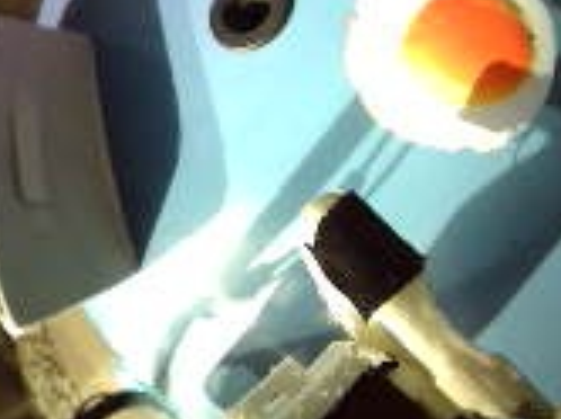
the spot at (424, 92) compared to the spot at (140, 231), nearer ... The spot at (424, 92).
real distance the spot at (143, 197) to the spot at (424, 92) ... 26.4 centimetres.
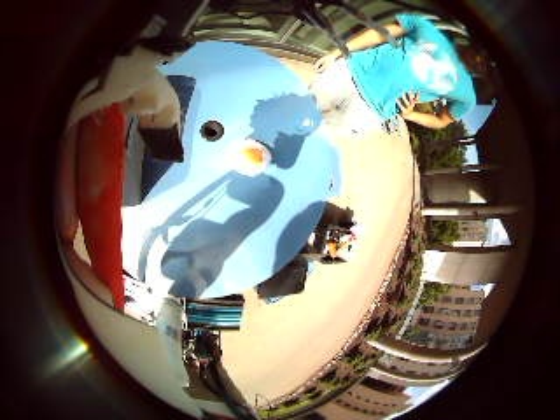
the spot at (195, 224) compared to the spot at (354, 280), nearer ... The spot at (195, 224).
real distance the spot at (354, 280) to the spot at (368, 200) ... 153.5 centimetres.
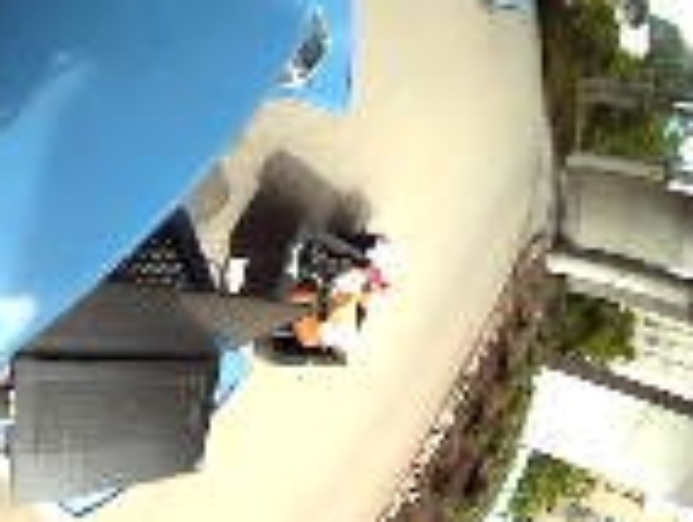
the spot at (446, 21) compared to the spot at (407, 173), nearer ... The spot at (407, 173).
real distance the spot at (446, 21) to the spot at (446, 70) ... 40.9 centimetres.
